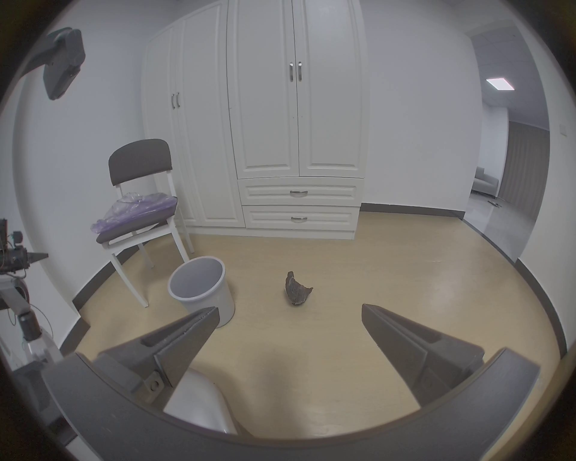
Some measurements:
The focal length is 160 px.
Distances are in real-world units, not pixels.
The straight-line distance between point (x=248, y=266) and point (x=415, y=195) is 68.3 in.
Between point (x=415, y=195) and point (x=284, y=114), the greater distance from the camera belongs to point (x=415, y=195).
Point (x=271, y=105) appears at a camera distance of 28.1 in.
The distance of point (x=271, y=105) from point (x=287, y=291) is about 37.2 in.
Point (x=394, y=127) appears at a camera distance of 41.8 in.
Measured in 3D, the distance from point (x=394, y=127) to point (x=284, y=114) is 42.0 in.
Comparing point (x=248, y=266) with point (x=287, y=291), the object at greater depth is point (x=248, y=266).
